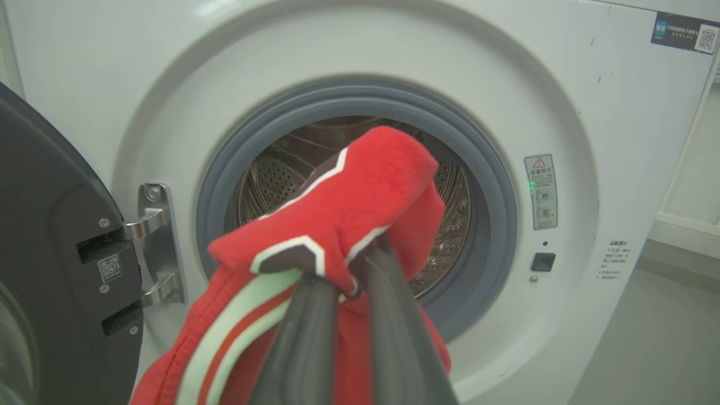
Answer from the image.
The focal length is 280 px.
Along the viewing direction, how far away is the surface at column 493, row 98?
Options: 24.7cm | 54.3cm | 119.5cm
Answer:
24.7cm
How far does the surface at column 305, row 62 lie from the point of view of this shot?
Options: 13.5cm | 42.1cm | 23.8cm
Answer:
23.8cm
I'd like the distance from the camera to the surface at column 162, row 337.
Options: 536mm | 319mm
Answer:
319mm
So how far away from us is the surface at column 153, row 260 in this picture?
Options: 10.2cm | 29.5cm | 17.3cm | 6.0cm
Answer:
29.5cm
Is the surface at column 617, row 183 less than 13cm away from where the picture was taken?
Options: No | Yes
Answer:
No
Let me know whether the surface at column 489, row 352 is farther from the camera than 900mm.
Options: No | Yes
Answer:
No
